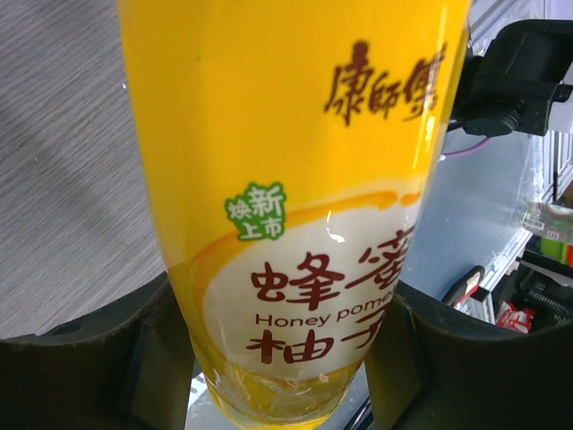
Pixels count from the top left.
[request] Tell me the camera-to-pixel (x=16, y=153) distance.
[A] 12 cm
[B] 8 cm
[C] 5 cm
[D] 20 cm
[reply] D
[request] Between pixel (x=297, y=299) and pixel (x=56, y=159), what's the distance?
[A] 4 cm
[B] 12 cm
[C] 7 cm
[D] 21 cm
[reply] D
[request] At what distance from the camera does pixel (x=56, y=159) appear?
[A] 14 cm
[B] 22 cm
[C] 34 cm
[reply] B
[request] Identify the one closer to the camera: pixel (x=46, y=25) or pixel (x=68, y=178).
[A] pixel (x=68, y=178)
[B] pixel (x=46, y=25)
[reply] B
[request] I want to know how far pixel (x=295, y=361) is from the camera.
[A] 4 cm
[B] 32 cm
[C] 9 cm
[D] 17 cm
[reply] C
